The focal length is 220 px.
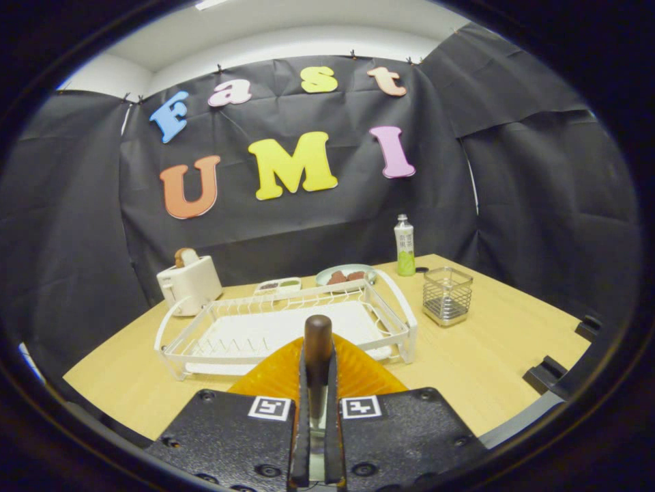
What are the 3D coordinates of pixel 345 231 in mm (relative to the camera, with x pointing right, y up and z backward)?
(75, 70, -914)

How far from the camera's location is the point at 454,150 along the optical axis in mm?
877

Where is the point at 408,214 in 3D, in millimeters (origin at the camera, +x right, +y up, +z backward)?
(365, 165, -938)

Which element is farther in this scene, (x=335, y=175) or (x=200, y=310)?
(x=335, y=175)

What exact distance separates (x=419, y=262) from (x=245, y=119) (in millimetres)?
1031

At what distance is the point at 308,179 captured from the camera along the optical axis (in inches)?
33.98

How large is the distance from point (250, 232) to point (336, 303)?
0.517 metres

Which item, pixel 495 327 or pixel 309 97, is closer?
pixel 495 327

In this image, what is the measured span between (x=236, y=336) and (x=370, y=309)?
0.308 m

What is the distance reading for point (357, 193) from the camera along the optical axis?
2.926 ft

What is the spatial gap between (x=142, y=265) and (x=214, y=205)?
52.6cm

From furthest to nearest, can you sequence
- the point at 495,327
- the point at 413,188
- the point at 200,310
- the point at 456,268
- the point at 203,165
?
the point at 413,188
the point at 203,165
the point at 456,268
the point at 200,310
the point at 495,327

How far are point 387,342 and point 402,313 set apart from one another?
19.7 centimetres

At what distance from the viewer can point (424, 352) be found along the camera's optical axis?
304 mm

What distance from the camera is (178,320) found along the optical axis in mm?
516

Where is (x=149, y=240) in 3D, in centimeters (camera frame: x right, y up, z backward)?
(-81.9, 3.5, -76.9)

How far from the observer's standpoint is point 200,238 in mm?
835

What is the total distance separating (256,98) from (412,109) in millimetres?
761

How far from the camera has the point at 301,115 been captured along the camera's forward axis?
80.7cm

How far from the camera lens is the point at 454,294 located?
364 mm

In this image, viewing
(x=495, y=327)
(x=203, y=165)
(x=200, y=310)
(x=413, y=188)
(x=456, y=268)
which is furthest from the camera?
(x=413, y=188)

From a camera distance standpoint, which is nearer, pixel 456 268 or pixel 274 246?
pixel 456 268

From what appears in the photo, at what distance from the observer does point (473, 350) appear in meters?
0.269
